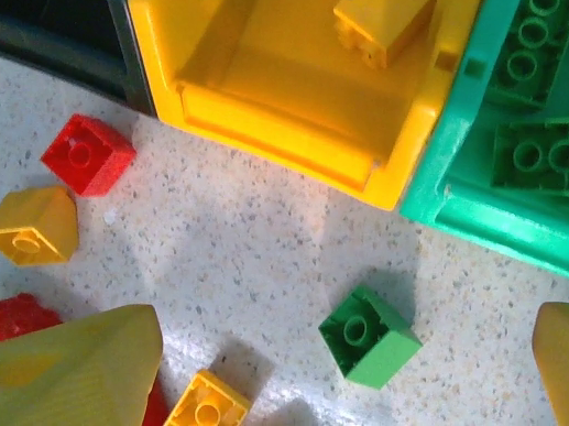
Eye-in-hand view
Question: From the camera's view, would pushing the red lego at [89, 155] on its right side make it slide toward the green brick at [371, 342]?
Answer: no

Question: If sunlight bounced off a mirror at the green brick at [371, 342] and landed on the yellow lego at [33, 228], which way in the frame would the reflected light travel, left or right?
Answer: left

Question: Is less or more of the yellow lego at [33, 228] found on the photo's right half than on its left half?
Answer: less

